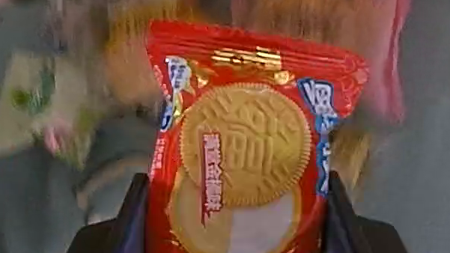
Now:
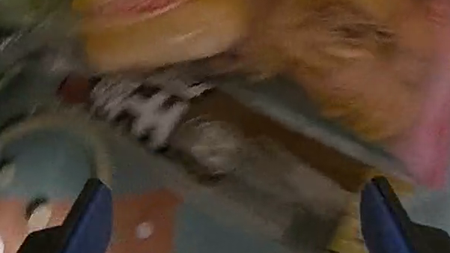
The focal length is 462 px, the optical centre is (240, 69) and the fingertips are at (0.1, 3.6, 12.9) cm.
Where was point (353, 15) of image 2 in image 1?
[300, 19]
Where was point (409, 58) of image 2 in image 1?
[350, 37]
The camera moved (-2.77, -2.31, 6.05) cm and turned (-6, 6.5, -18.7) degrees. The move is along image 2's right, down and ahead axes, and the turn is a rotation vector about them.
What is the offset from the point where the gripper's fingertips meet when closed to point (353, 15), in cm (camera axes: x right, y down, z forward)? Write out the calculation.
Same point in image 1: (300, 19)
Lens distortion: small
With the camera's turn undone = (300, 19) rotated by (6, -6.5, 18.7) degrees = (269, -15)
Parallax in x = 269 - 353 = -84 px
Pixels from centre = 269 - 240 = 29 px
Depth = (focal length * move right - pixels from centre * move ahead) / parallax = (462 * (-2.77) - 29 * 6.05) / (-84) = (-1279.74 - 175.45) / (-84) = -1455.19 / (-84) = 17.3 cm
Right of the camera: about 4.4 cm
Down from the camera: about -2.1 cm
From the fingertips = (right, down, depth) - fingertips = (4.4, -2.1, 17.3) - (0.1, 3.6, 12.9) = (4.3, -5.7, 4.4) cm
If I closed now, would that point be between the fingertips? no
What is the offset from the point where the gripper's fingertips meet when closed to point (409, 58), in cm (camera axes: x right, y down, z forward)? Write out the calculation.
Same point in image 1: (350, 37)
Lens distortion: small
With the camera's turn undone = (350, 37) rotated by (6, -6.5, 18.7) degrees = (310, 18)
Parallax in x = 310 - 409 = -99 px
Pixels from centre = 310 - 240 = 70 px
Depth = (focal length * move right - pixels from centre * move ahead) / parallax = (462 * (-2.77) - 70 * 6.05) / (-99) = (-1279.74 - 423.5) / (-99) = -1703.24 / (-99) = 17.2 cm
Right of the camera: about 6.6 cm
Down from the camera: about -0.4 cm
From the fingertips = (right, down, depth) - fingertips = (6.6, -0.4, 17.2) - (0.1, 3.6, 12.9) = (6.5, -4.0, 4.3) cm
If I closed now, would that point be between the fingertips? no
